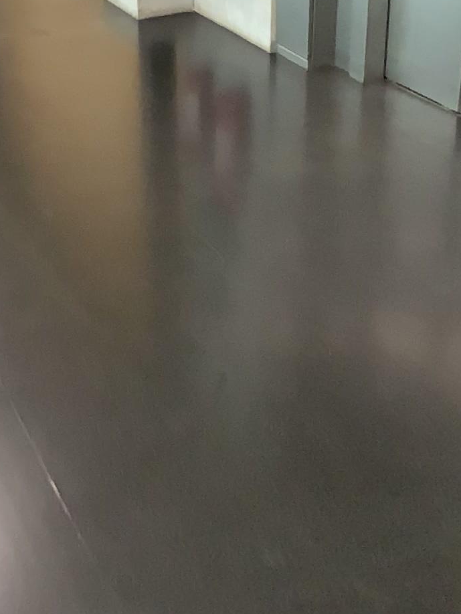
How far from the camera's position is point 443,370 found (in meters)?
2.62

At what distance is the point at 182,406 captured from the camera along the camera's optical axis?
2502 mm

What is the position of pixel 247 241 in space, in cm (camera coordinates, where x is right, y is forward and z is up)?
(5, 319, 20)

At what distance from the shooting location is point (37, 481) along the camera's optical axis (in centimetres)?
227

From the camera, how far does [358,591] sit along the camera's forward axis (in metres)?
2.03

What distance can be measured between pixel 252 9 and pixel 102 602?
3.21 metres

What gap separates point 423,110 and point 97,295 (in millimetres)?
1767

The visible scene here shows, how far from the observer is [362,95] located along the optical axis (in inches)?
167

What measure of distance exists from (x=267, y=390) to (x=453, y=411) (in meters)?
0.42

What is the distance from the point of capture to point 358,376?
8.54 ft

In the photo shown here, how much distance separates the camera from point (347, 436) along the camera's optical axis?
240 centimetres

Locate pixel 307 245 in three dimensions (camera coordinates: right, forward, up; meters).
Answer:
(0.22, 3.16, 0.18)

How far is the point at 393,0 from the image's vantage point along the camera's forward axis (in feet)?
13.7

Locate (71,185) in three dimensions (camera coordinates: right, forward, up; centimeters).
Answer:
(-53, 352, 40)

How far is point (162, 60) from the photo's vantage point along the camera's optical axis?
4586 millimetres
